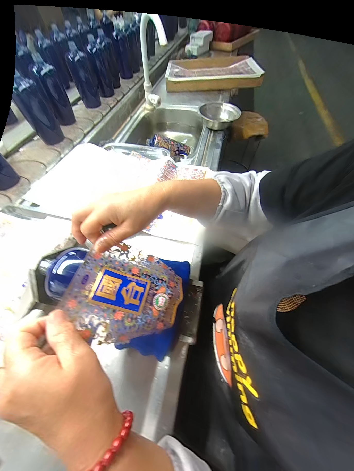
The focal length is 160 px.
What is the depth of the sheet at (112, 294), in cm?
22.3
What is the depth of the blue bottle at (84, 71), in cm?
70.4
